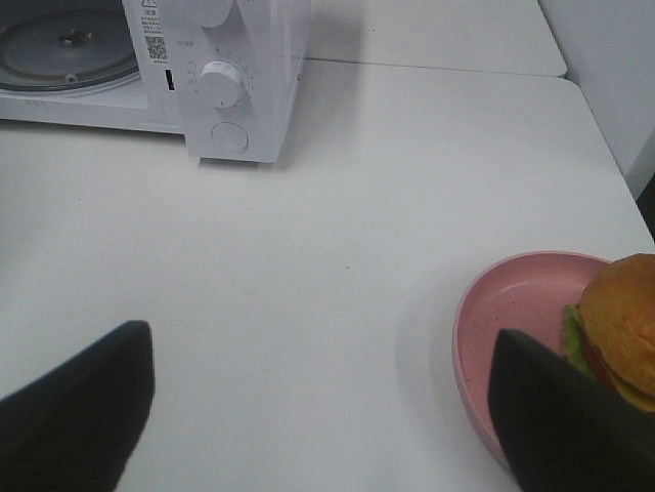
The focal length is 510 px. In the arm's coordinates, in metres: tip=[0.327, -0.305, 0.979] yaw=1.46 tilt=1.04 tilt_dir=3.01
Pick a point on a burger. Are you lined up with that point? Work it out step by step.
Burger: at (622, 326)
Spot straight below the gripper: below the picture
Error right in the picture ≈ 0.174 m
Error up in the picture ≈ 0.098 m
Picture right, in the arm's axes = (cos(yaw), sin(yaw)) = (cos(1.46), sin(1.46)) = (0.111, 0.994)
Picture up, in the arm's axes = (-sin(yaw), cos(yaw)) = (-0.994, 0.111)
Move = error right · picture right + error up · picture up = 0.174 · (0.111, 0.994) + 0.098 · (-0.994, 0.111) = (-0.078, 0.184) m
Goal = tip + move = (0.327, -0.305) + (-0.078, 0.184) = (0.249, -0.121) m
Distance to move = √((-0.078)² + 0.184²) = 0.200 m
Lined up (within 0.02 m)? 0.200 ≥ 0.02, so no
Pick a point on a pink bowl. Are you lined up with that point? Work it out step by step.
Pink bowl: at (513, 322)
Spot straight below the gripper: below the picture
Error right in the picture ≈ 0.150 m
Error up in the picture ≈ 0.144 m
Picture right, in the arm's axes = (cos(yaw), sin(yaw)) = (cos(1.46), sin(1.46)) = (0.111, 0.994)
Picture up, in the arm's axes = (-sin(yaw), cos(yaw)) = (-0.994, 0.111)
Move = error right · picture right + error up · picture up = 0.150 · (0.111, 0.994) + 0.144 · (-0.994, 0.111) = (-0.126, 0.165) m
Goal = tip + move = (0.327, -0.305) + (-0.126, 0.165) = (0.201, -0.140) m
Distance to move = √((-0.126)² + 0.165²) = 0.208 m
Lined up (within 0.02 m)? 0.208 ≥ 0.02, so no
